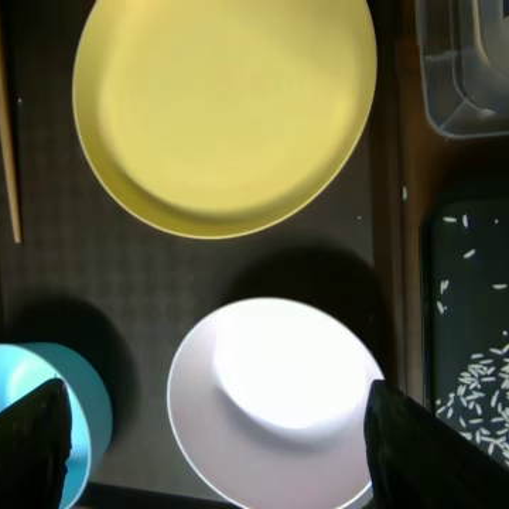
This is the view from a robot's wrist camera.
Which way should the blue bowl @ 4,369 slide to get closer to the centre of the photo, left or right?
right

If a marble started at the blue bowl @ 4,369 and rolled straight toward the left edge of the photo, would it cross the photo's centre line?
no

